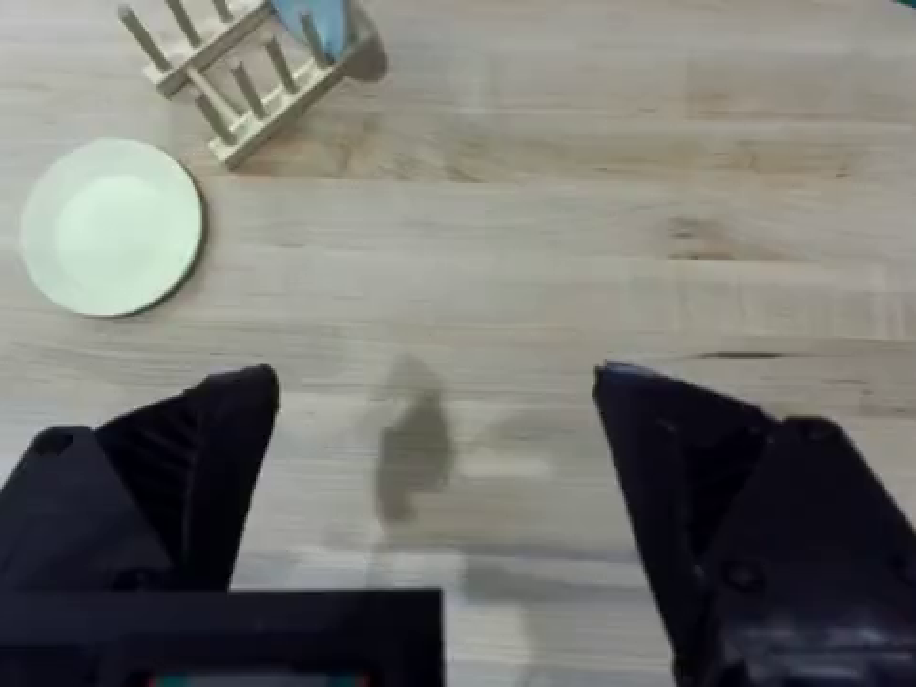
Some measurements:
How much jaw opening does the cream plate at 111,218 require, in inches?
4.6 inches
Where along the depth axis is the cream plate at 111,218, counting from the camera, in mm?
441 millimetres
